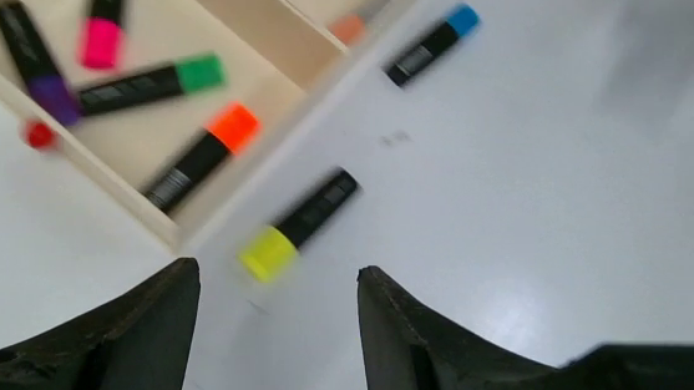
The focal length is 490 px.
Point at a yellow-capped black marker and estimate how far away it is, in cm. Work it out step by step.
Position in the image: (266, 258)
Endpoints: (287, 211), (312, 236)
Apparent span = √((312 − 287)² + (236 − 211)²) = 35 px
Physical span ≈ 2.4 cm
Depth = focal length × physical span / apparent span = 490 × 2.4 / 35 = 33.6 cm
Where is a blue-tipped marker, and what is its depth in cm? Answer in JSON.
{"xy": [462, 21], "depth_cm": 42.8}
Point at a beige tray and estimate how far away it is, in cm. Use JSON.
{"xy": [199, 0], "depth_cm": 38.4}
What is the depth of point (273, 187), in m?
0.36
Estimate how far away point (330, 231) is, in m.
0.36
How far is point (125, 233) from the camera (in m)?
0.33
